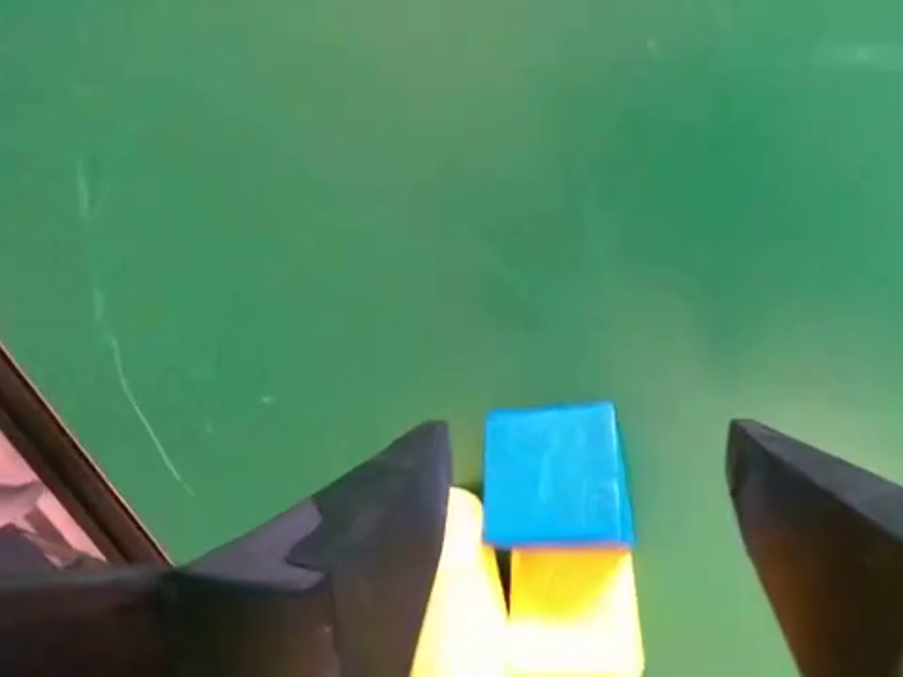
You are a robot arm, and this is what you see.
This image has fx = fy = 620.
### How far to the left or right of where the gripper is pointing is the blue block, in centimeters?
Just about 0.7 cm to the left.

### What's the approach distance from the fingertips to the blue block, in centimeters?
Something like 1.5 cm.

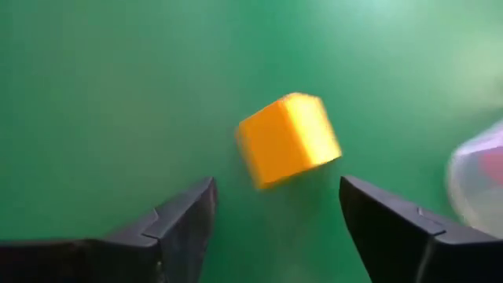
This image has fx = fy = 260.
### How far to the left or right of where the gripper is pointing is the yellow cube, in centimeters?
Just about 0.4 cm to the left.

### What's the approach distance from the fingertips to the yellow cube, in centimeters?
Something like 0.7 cm.

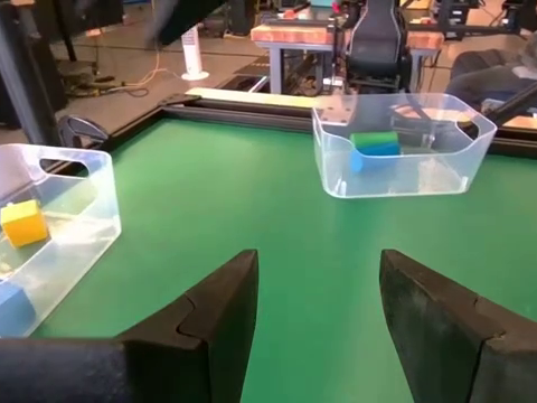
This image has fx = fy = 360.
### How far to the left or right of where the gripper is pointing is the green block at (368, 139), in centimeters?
Just about 9.4 cm to the right.

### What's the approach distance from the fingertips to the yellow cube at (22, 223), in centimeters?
Something like 21.9 cm.

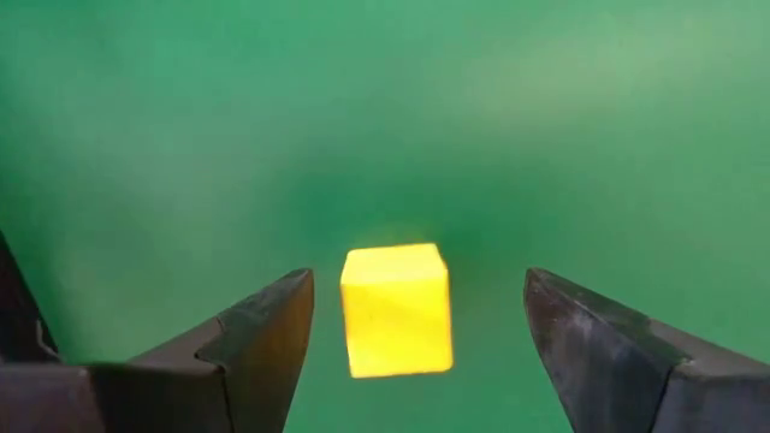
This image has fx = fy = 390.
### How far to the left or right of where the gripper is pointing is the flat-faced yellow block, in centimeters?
Just about 0.8 cm to the left.

